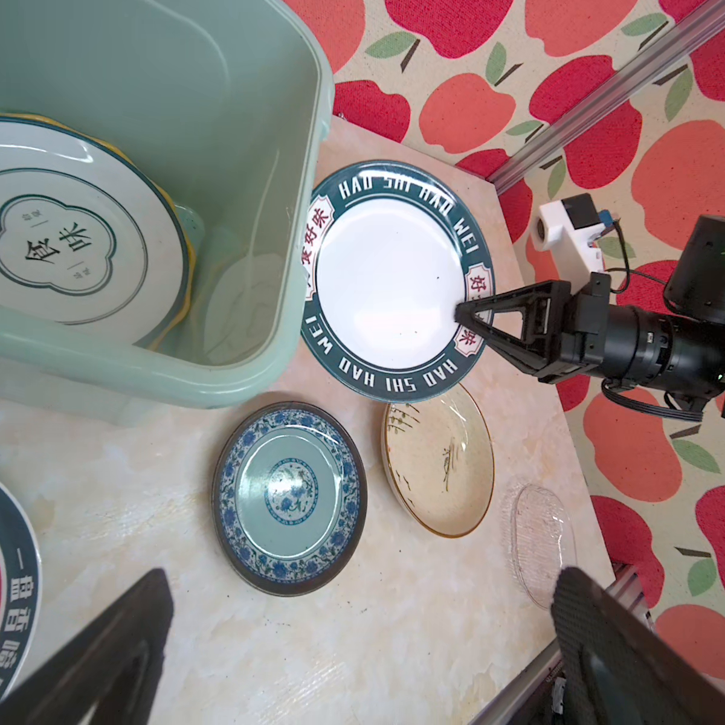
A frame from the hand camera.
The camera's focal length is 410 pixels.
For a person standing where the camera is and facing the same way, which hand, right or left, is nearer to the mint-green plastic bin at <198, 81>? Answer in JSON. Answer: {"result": "left"}
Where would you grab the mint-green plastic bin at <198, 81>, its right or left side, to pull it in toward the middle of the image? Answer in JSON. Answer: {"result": "right"}
